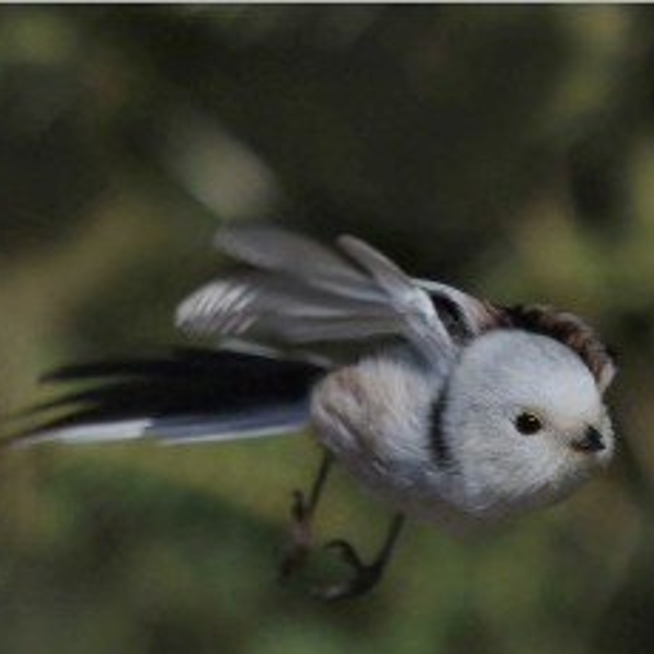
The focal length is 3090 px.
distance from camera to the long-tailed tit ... 22.3 inches
